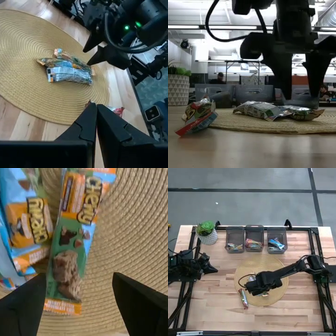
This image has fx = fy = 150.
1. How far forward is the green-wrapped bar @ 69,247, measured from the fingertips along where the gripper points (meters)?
0.017 metres
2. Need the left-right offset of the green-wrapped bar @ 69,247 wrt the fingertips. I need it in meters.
0.006 metres to the left
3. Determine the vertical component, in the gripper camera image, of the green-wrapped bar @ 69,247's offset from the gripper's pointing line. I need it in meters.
0.017 metres up
